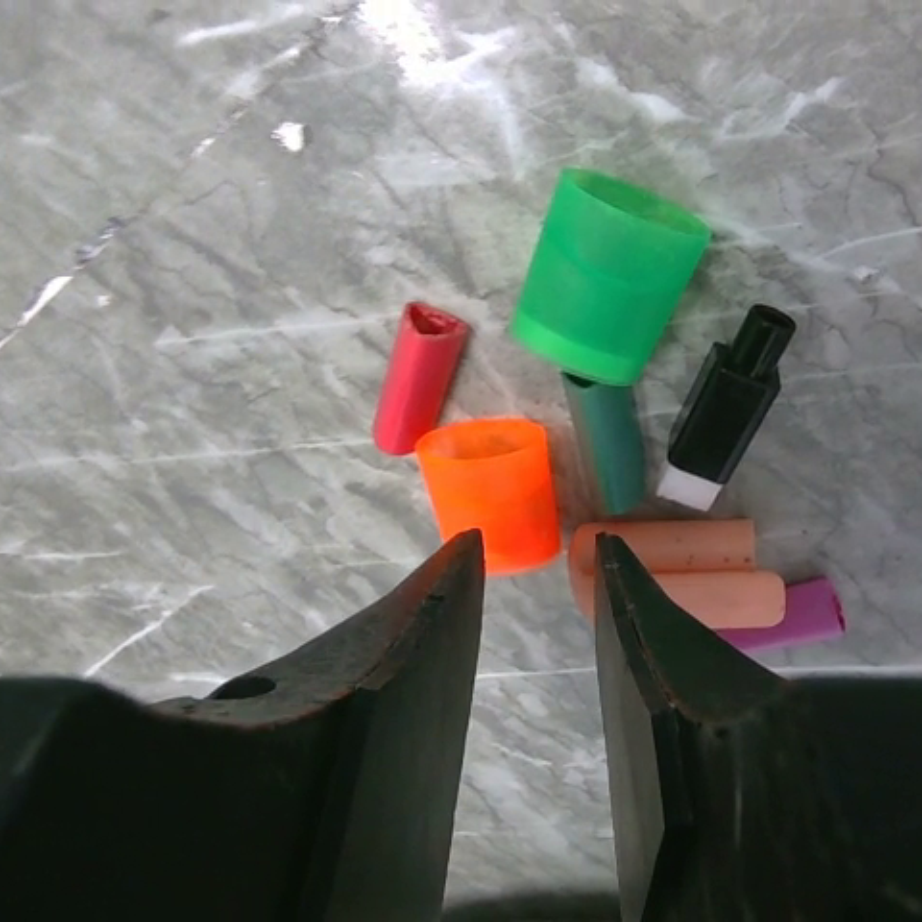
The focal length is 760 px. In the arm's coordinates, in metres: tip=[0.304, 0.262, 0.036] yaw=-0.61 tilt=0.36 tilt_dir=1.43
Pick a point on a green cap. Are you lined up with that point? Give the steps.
Green cap: pixel (617, 254)
Spot straight below the gripper: (543, 524)
Gap right in the image ≈ 0.014 m
Gap up in the image ≈ 0.057 m
Image right, in the arm's axes = (cos(yaw), sin(yaw)) = (cos(-0.61), sin(-0.61)) = (0.820, -0.573)
Image up, in the arm's axes = (-sin(yaw), cos(yaw)) = (0.573, 0.820)
Move = gap right × image right + gap up × image up = 0.014 × (0.820, -0.573) + 0.057 × (0.573, 0.820) = (0.044, 0.039) m
New position = tip + move = (0.304, 0.262) + (0.044, 0.039) = (0.348, 0.301) m
Length of the move = √(0.044² + 0.039²) = 0.059 m
Lined up (within 0.02 m)? 0.059 ≥ 0.02, so no
